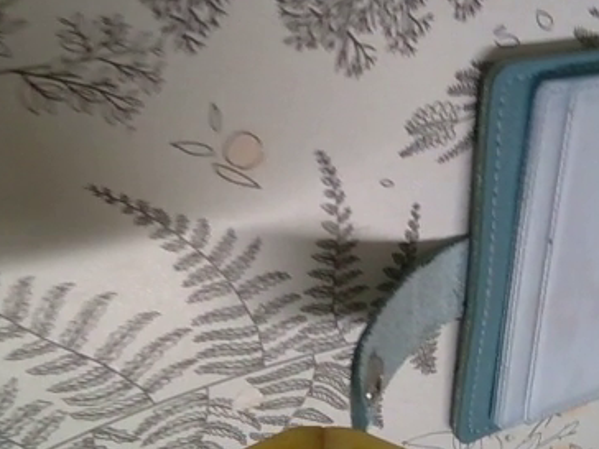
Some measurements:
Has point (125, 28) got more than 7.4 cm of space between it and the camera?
yep

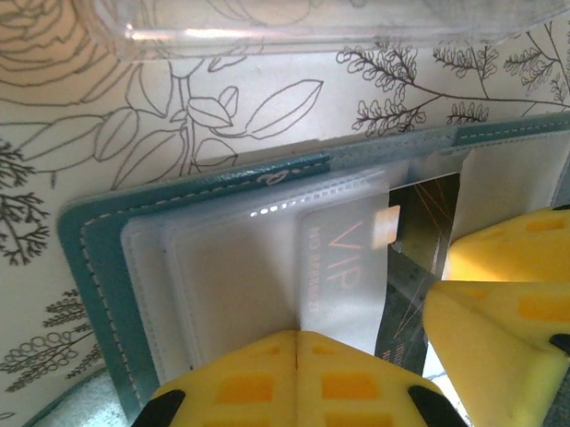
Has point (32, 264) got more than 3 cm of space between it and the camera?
yep

